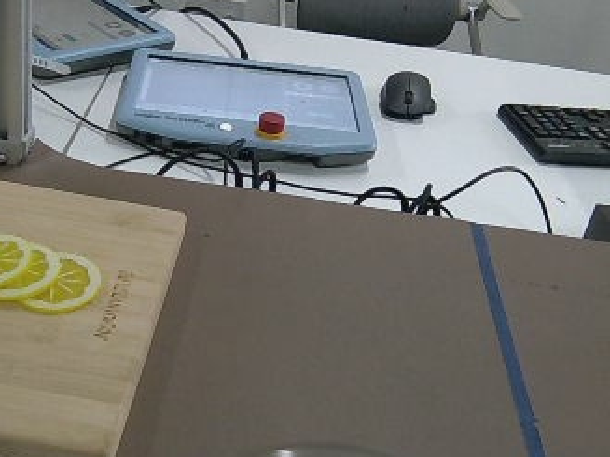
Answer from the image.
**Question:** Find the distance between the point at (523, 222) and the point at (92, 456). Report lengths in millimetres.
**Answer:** Roughly 630 mm.

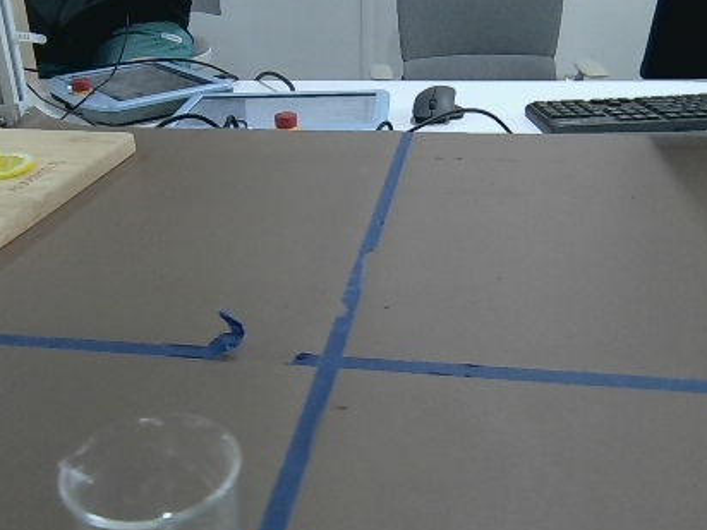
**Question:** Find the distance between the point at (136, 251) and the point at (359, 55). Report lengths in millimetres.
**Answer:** Roughly 2226 mm.

